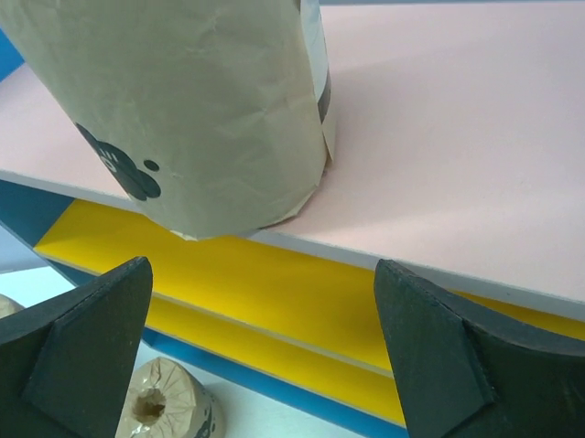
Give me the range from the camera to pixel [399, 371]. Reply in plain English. Roughly 12.3 centimeters from the viewpoint.
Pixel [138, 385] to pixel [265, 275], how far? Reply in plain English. The distance is about 24.8 centimeters.
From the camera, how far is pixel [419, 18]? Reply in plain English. It's about 25.5 centimeters away.
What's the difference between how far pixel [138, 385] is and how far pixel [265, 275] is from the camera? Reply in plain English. Approximately 13.0 centimeters.
